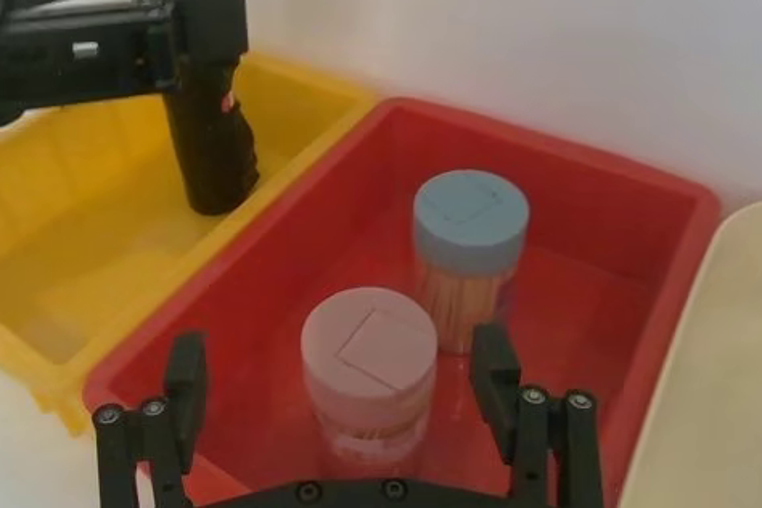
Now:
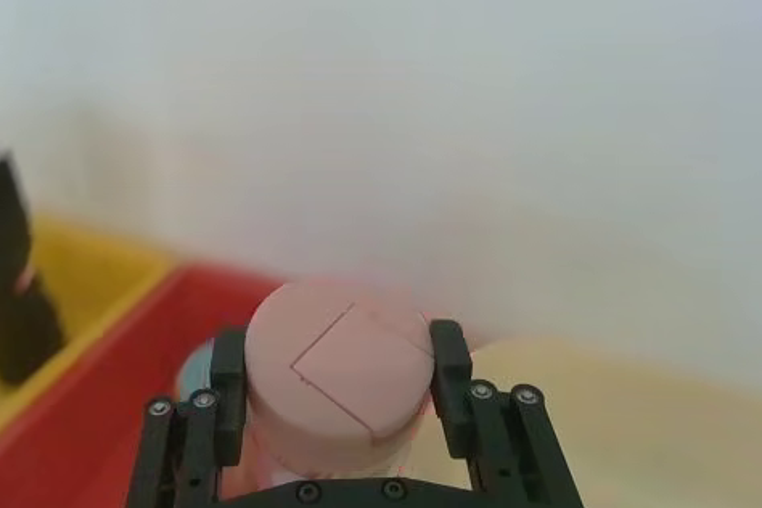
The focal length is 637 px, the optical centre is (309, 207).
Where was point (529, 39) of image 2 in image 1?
out of view
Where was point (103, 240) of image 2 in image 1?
[300, 71]
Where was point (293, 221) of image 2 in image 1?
[530, 51]
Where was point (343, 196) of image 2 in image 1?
[603, 21]
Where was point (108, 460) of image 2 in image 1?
[312, 291]
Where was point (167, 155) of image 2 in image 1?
out of view
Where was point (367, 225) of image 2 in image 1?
[627, 57]
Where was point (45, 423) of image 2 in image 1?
[268, 242]
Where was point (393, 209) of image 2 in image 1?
[667, 37]
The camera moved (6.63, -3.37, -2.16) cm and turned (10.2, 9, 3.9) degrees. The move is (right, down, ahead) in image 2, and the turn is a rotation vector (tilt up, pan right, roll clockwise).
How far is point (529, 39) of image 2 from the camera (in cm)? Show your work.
In image 1: out of view, so can't triangulate
Depth ≈ 26.5 cm
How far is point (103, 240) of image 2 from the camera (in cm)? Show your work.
In image 1: (300, 71)
Lens distortion: small
Without the rotation = (300, 71) rotated by (-10.2, -9, -3.9) degrees = (195, 190)
Shift in x = 195 − 103 = 92 px
Pixels from centre = 195 − 309 = -114 px
Depth = (focal length × move right − pixels from centre × move ahead) ÷ shift = (637 × 6.63 − (-114) × (-2.16)) ÷ 92 = (4223.31 − 246.24) ÷ 92 = 3977.07 ÷ 92 = 43.2 cm
